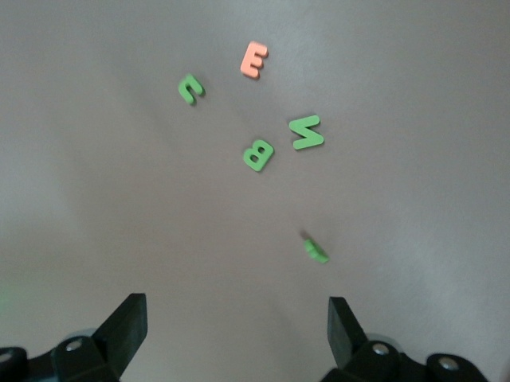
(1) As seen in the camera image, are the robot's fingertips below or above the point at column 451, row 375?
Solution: In the camera image, the robot's fingertips are above the point at column 451, row 375.
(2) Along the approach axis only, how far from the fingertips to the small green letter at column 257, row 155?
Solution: Looks like 18.2 cm.
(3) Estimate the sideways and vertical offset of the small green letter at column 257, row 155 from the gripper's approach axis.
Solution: The gripper should go 1.0 cm right and 8.9 cm up.
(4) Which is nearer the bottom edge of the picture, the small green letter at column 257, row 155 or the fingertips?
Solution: The fingertips are closer to the bottom edge than the small green letter at column 257, row 155.
